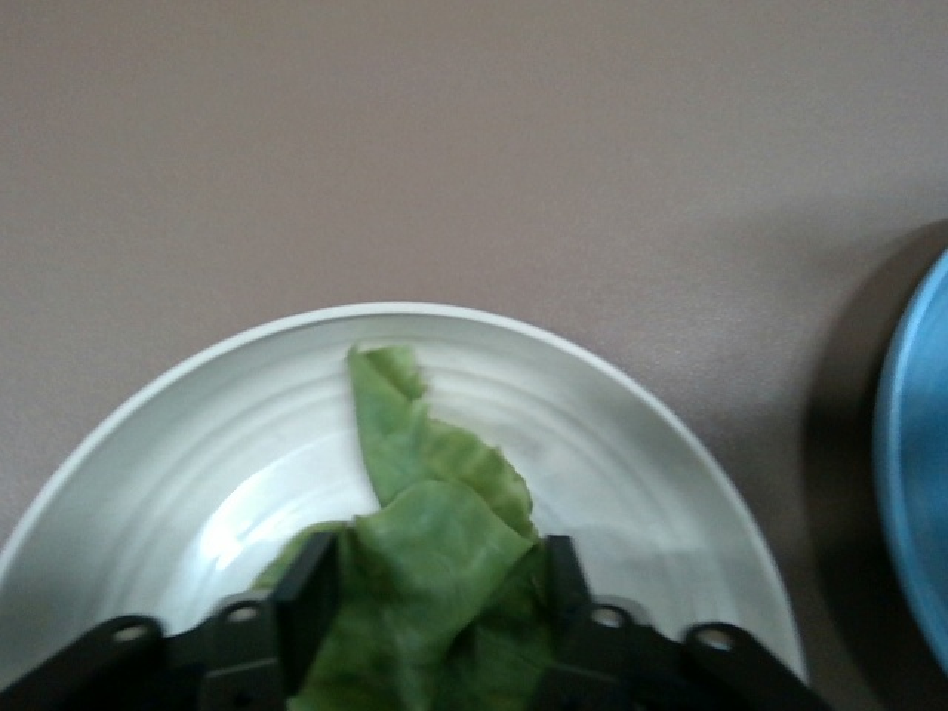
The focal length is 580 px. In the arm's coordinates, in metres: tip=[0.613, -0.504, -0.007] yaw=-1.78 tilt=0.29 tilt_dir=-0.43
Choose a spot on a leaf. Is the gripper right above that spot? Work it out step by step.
Leaf: at (431, 519)
Going straight down, the gripper lands at: (442, 578)
Gap right in the picture ~ -0.002 m
Gap up in the picture ~ 0.019 m
Picture right, in the arm's axes = (cos(yaw), sin(yaw)) = (cos(-1.78), sin(-1.78)) = (-0.208, -0.978)
Picture up, in the arm's axes = (-sin(yaw), cos(yaw)) = (0.978, -0.208)
Move = gap right * picture right + gap up * picture up = -0.002 * (-0.208, -0.978) + 0.019 * (0.978, -0.208) = (0.019, -0.002) m
New position = tip + move = (0.613, -0.504) + (0.019, -0.002) = (0.632, -0.506) m
Distance to move = sqrt(0.019**2 + (-0.002)**2) = 0.019 m
Lined up (within 0.02 m)? 0.019 < 0.02, so yes
